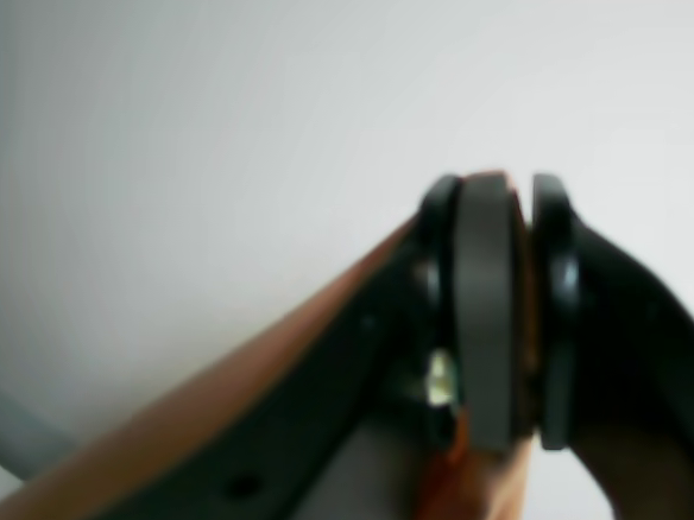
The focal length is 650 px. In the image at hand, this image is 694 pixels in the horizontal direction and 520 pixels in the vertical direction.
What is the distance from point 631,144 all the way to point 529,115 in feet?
0.305

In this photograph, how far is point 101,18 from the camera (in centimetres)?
65.0

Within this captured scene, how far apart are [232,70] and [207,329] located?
0.241 metres

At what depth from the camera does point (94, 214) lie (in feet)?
2.248

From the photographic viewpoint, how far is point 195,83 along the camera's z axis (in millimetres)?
637

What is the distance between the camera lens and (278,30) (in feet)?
1.991

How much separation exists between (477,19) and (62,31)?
0.374 m

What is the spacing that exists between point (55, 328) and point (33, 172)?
0.149 m

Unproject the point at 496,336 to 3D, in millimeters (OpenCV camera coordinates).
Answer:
(22, 11, 95)

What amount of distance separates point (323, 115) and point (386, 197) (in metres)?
0.092

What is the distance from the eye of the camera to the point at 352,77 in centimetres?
59.4

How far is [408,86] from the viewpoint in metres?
0.581

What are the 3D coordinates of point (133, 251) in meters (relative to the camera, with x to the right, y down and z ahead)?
(-0.190, -0.009, 0.680)

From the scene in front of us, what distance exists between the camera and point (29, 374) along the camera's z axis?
0.731m

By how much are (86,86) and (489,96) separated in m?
0.367

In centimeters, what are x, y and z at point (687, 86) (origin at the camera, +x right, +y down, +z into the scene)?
(28.7, -15.0, 50.4)

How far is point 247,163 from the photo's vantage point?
24.98 inches

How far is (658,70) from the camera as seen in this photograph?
0.510 m
